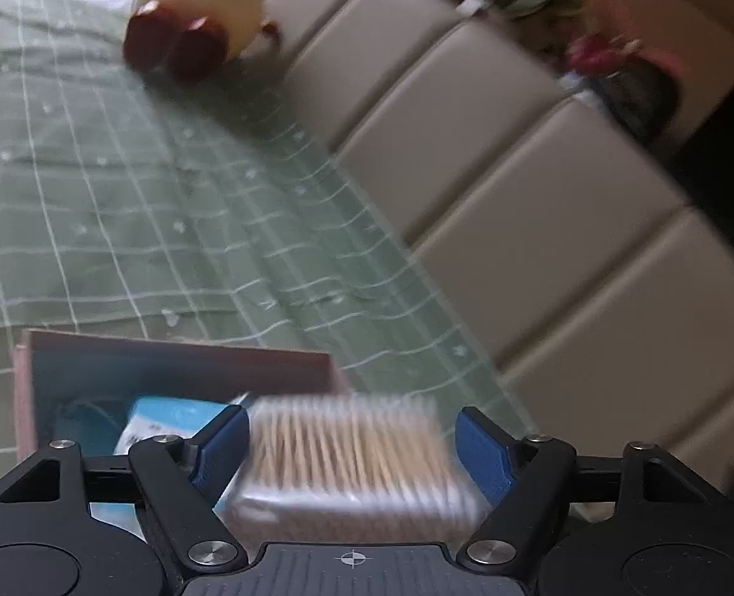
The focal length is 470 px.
Can you see whether the green checked bedspread at 148,213 or the light blue packet at 160,421 is farther from the camera?
the green checked bedspread
Depth check: which is nearer the camera, the spot at pixel 277,325 or the shallow cardboard box at 173,355?
the shallow cardboard box at 173,355
Is the camera more than 40 inches away from the spot at pixel 618,16? Reply YES or NO.
NO
